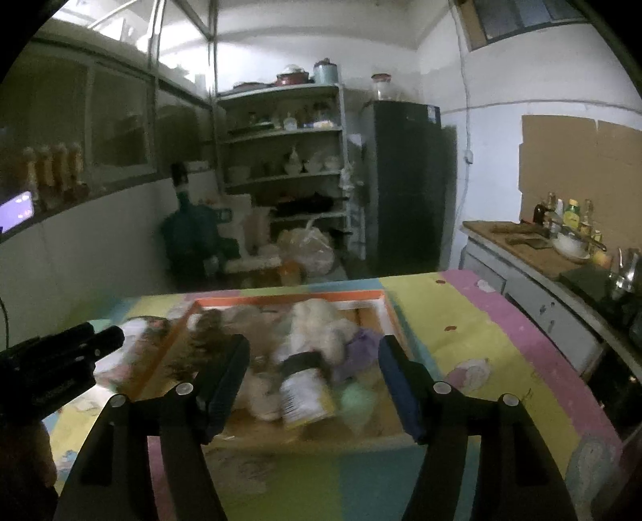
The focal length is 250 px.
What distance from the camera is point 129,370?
198mm

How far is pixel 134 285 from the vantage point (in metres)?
0.715

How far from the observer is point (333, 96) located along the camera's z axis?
5.765ft

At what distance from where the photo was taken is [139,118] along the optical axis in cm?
79.1

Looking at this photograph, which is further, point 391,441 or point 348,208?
point 348,208

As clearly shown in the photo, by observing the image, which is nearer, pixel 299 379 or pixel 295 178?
pixel 299 379

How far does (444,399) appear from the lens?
6.9cm

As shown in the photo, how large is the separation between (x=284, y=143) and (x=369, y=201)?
876 millimetres

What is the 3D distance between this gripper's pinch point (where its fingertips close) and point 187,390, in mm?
74

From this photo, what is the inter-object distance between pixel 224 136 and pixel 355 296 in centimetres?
186.9

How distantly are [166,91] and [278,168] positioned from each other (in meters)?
1.088

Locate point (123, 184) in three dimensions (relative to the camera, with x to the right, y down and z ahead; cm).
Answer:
(-73.2, -33.7, 68.1)

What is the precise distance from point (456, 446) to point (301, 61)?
2.542m

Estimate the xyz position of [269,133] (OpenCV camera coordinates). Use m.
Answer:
(-0.349, -1.054, 1.620)

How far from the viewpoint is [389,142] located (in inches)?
60.37

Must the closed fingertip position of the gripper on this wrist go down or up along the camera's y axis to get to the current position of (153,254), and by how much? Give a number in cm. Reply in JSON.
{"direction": "up", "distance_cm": 11.4}

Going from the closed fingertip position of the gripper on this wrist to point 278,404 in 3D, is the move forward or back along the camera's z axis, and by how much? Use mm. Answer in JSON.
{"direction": "forward", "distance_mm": 70}

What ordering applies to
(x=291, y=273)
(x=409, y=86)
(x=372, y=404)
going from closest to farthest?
(x=372, y=404)
(x=291, y=273)
(x=409, y=86)

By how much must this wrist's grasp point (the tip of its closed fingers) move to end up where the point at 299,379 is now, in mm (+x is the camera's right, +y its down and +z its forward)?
(-15, 52, 64)

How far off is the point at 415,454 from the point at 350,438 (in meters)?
0.061

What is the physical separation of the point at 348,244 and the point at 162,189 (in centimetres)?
165.0

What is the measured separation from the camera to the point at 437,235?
1949 millimetres

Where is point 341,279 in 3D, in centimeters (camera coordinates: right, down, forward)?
(10.8, 2.6, 106.0)

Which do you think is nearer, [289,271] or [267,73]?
[289,271]

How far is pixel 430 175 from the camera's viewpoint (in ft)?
5.500

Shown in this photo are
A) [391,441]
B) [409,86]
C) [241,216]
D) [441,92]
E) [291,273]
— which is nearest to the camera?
[391,441]

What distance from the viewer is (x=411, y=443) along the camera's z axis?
0.162m
